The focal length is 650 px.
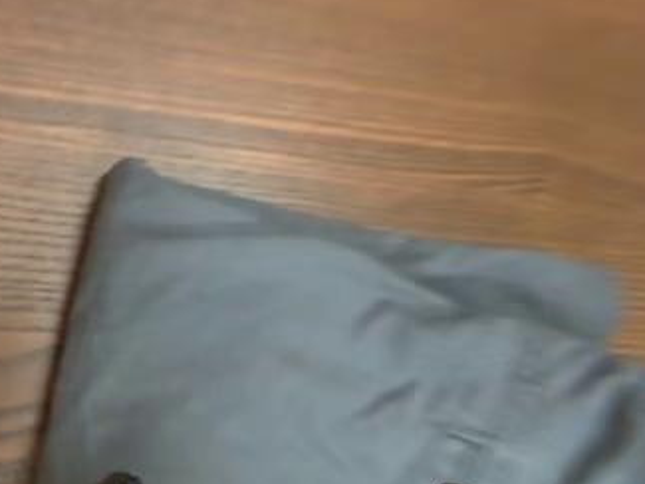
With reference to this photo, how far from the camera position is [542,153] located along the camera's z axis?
341mm

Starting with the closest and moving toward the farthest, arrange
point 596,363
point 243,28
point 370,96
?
point 243,28 → point 370,96 → point 596,363

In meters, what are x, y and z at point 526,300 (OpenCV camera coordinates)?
(0.101, 0.029, 0.325)

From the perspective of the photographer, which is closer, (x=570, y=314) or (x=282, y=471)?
(x=282, y=471)

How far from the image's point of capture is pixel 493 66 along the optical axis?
1.099 feet

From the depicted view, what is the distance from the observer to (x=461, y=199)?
1.041ft

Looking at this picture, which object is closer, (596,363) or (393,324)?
(393,324)

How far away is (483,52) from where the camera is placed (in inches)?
13.14

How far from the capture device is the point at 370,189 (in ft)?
0.979

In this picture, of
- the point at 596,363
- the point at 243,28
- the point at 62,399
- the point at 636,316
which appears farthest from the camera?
the point at 636,316

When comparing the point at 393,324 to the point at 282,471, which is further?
the point at 393,324

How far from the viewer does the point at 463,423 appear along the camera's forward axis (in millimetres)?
293

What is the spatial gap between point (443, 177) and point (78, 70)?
170 millimetres

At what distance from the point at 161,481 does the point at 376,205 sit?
15.0 cm

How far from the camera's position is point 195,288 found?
0.258 meters

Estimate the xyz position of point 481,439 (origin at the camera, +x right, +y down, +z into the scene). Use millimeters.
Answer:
(73, 91, 296)

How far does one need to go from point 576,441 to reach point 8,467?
257 mm

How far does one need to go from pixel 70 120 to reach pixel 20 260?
2.30 inches

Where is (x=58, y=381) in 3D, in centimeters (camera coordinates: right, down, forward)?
(-9.8, 5.2, 23.3)

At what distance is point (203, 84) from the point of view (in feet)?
0.899

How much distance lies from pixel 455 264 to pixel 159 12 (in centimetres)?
17.3

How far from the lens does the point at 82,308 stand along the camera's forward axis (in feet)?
0.790

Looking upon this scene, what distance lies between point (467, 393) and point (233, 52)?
185 millimetres
